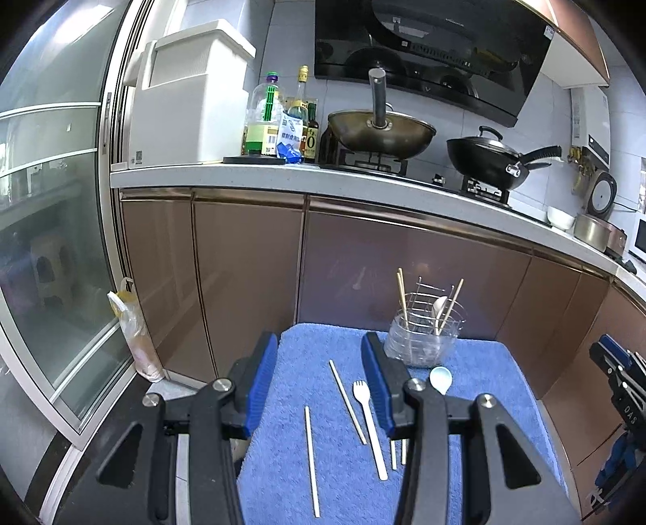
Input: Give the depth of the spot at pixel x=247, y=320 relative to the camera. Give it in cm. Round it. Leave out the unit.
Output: 60
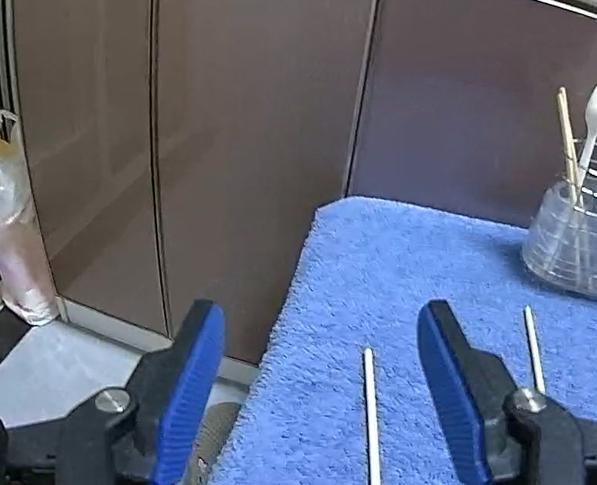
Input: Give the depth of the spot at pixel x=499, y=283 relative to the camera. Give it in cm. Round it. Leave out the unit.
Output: 43
